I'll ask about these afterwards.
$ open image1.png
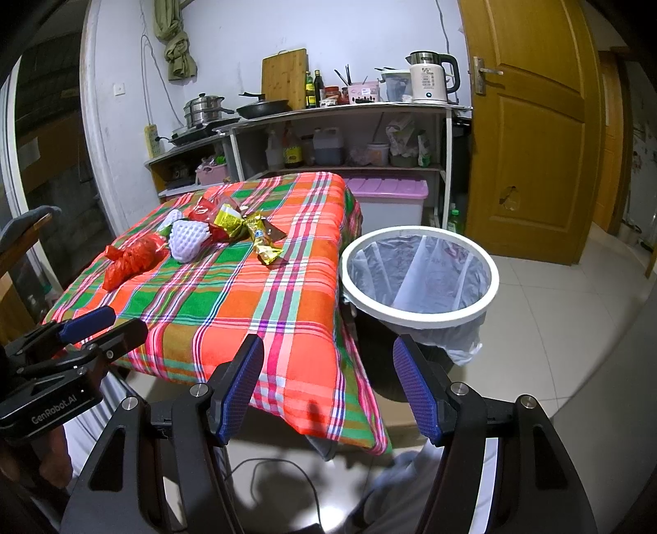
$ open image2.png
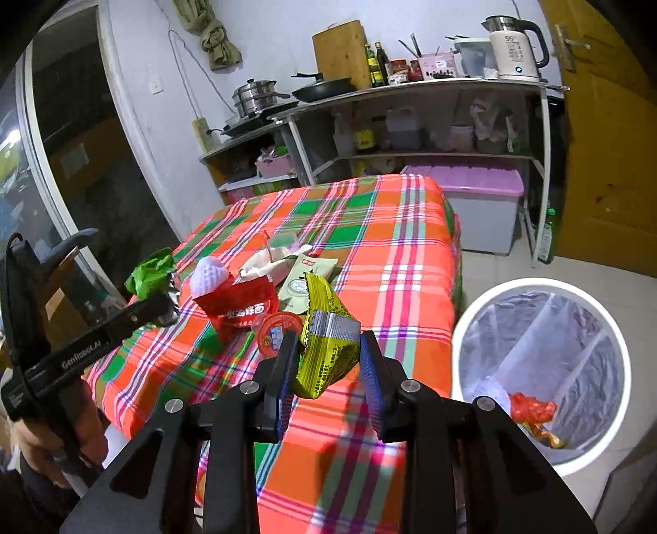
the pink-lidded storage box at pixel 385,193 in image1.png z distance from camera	1066 mm.
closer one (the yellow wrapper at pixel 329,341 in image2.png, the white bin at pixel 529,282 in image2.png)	The yellow wrapper.
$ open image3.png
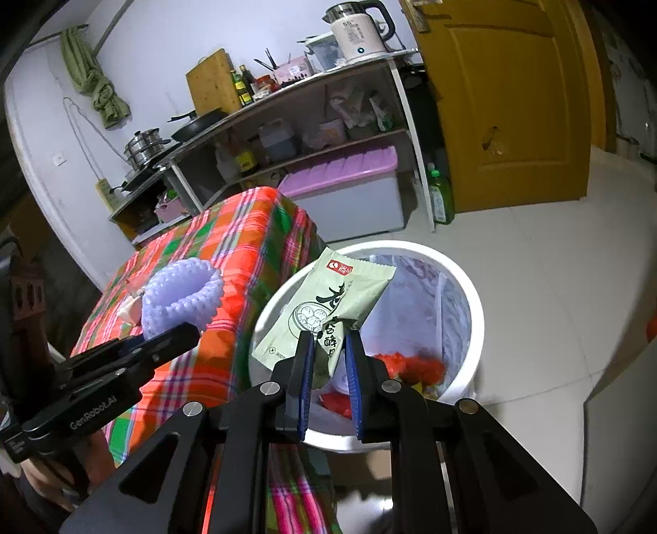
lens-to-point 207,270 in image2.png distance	321 mm.
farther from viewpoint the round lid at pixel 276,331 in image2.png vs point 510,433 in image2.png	The round lid at pixel 276,331 in image2.png.
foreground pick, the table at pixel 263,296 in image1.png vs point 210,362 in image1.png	Point 210,362 in image1.png.
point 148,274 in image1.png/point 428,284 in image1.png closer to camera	Point 148,274 in image1.png.
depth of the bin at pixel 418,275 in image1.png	474 mm.
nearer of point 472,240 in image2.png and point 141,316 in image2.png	Point 141,316 in image2.png.
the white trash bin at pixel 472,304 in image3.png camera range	202 mm.
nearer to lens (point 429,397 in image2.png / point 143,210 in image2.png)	Point 429,397 in image2.png.
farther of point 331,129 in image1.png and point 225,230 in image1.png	Point 331,129 in image1.png.
